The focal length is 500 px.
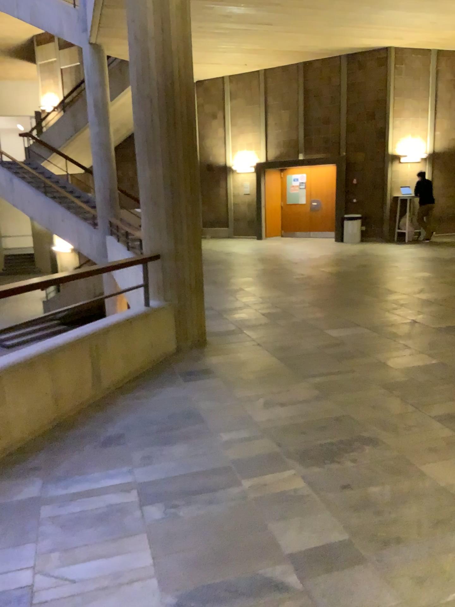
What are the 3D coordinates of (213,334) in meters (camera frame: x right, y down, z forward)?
(-0.13, 0.37, 4.96)

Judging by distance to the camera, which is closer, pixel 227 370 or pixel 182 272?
pixel 227 370

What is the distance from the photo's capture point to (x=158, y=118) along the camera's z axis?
4.22 meters

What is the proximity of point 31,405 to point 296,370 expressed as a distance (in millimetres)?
1975

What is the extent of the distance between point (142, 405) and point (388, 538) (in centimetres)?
187

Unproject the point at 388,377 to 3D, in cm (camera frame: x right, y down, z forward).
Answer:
(122, 60, 379)

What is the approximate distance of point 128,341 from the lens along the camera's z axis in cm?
399

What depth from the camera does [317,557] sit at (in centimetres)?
197

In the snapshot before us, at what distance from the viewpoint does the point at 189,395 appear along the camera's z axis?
11.7 ft

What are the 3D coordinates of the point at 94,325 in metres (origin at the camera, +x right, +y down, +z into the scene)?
(-0.97, 0.21, 3.71)

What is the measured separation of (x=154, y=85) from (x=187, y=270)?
1.59 metres

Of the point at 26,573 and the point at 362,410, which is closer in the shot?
the point at 26,573

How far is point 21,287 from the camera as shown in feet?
9.97

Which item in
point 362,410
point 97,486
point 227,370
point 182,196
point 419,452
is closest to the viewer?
point 97,486

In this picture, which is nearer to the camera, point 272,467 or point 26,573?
point 26,573

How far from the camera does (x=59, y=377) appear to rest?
3.26 meters

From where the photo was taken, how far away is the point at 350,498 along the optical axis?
2.33m

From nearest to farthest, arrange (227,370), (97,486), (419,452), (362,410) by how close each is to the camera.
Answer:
(97,486) < (419,452) < (362,410) < (227,370)

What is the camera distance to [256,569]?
1922mm

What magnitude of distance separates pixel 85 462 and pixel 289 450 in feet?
3.63

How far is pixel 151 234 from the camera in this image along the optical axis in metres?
4.38

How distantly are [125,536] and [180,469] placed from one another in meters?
0.54

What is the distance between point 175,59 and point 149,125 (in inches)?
25.3
